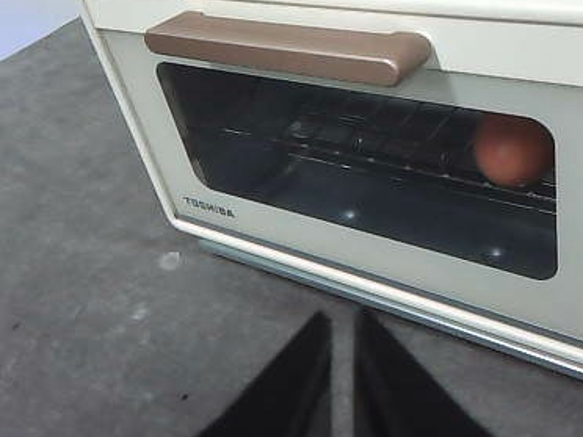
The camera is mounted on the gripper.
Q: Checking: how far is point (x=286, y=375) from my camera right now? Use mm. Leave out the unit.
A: 98
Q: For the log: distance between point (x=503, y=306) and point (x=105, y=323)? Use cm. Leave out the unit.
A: 24.9
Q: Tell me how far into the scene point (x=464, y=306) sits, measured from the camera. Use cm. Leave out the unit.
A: 35.6
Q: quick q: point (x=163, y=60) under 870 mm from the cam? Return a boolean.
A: True
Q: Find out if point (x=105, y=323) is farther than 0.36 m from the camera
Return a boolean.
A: True
